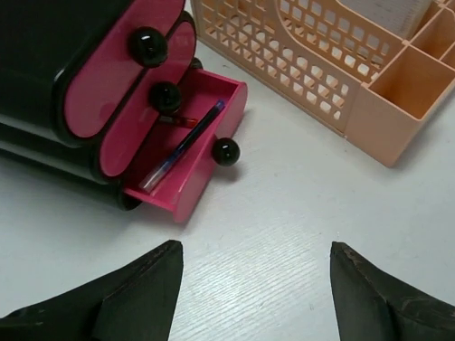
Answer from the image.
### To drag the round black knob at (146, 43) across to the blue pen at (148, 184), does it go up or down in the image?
down

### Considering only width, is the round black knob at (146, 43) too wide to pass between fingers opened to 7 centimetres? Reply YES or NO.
NO

